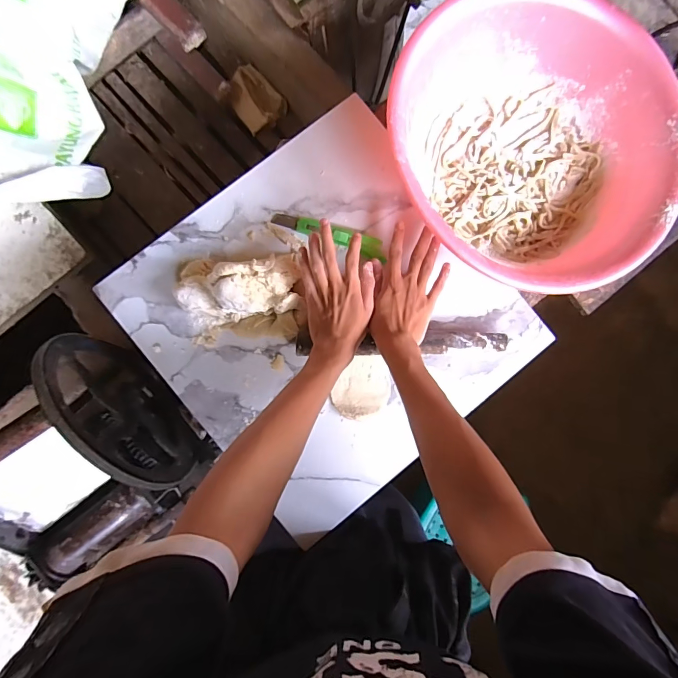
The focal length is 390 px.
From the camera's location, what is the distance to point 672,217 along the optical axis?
1.579 ft

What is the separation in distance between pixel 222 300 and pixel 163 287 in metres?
0.119

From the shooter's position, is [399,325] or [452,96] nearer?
[399,325]

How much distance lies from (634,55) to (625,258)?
11.40 inches

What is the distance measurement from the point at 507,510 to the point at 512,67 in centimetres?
62.9

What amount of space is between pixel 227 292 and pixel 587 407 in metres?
1.411

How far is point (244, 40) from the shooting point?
34.14 inches

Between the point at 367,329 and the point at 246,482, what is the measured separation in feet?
0.868

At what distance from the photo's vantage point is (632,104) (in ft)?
1.722

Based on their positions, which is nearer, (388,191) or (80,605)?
(80,605)

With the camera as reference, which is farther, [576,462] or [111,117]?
[576,462]

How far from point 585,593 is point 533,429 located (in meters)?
1.253

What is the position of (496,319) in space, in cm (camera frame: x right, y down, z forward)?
(24.6, -3.0, 58.5)

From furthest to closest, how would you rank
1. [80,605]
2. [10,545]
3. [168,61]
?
[168,61] > [10,545] > [80,605]

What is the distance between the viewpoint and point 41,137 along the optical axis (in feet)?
2.555

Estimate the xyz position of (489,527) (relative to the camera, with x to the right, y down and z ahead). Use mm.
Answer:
(127, 156, 320)

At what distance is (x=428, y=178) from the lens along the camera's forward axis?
22.80 inches

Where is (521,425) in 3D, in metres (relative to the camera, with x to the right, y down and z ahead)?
(0.665, 0.310, 1.366)

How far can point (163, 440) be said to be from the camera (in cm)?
62.7

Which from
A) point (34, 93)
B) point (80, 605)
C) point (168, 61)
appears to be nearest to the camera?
point (80, 605)

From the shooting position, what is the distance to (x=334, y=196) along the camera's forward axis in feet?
1.940

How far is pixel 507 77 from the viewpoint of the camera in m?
0.576

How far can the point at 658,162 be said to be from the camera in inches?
20.02
